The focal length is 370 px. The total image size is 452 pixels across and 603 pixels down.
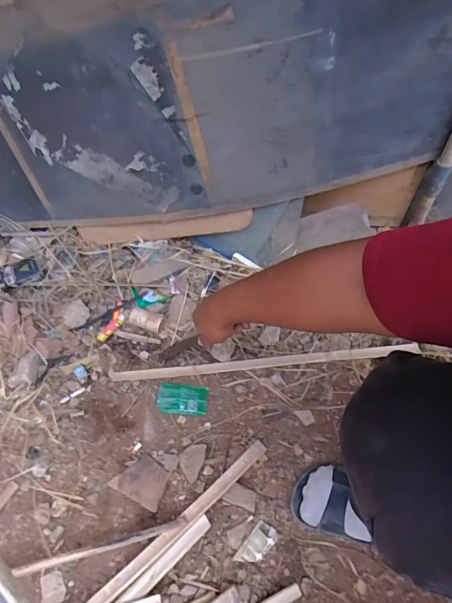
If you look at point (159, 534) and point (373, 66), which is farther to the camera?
point (373, 66)

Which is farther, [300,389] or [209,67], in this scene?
[300,389]

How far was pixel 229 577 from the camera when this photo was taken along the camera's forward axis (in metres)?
0.569

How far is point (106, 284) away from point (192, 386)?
1.045ft

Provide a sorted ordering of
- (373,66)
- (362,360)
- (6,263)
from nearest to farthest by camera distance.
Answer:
(373,66), (362,360), (6,263)

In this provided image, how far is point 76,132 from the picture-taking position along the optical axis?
74.3cm

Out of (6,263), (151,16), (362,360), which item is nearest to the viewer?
(151,16)

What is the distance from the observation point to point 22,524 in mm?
648

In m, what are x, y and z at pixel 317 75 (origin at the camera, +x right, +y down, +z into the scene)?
(0.153, -0.375, 0.615)

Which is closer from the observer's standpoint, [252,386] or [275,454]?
[275,454]

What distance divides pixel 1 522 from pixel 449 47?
1124 millimetres

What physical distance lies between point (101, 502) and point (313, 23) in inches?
33.96

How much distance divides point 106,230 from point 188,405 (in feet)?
1.550

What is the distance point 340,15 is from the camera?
55.7 cm

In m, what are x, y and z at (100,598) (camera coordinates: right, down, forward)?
(-0.183, 0.431, 0.537)

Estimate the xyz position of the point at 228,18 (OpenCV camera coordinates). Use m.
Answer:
(0.003, -0.426, 0.558)

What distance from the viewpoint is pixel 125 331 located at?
83.1cm

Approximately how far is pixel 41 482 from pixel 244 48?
830 millimetres

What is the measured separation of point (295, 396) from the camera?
0.745 m

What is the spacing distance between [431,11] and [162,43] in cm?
42.4

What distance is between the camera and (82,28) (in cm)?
59.8

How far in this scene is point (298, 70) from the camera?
60.4cm

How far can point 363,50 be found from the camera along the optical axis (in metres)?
0.608
